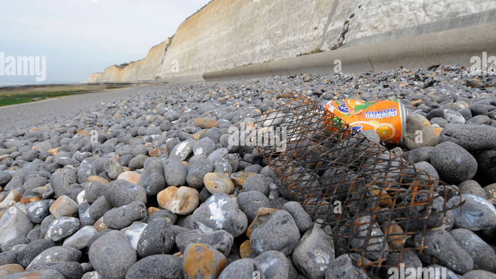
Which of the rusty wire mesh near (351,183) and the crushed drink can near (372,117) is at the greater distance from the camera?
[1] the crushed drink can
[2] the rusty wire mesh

[1] the crushed drink can

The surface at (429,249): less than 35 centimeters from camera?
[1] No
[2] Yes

[2] Yes

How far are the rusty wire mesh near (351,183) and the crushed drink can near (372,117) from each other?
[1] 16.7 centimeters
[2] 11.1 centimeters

[1] 16.7 centimeters

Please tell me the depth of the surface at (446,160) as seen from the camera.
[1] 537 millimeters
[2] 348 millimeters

[2] 348 millimeters

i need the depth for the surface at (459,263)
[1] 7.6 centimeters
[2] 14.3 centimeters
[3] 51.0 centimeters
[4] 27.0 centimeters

[4] 27.0 centimeters

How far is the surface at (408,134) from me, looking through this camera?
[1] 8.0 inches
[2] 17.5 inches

[2] 17.5 inches

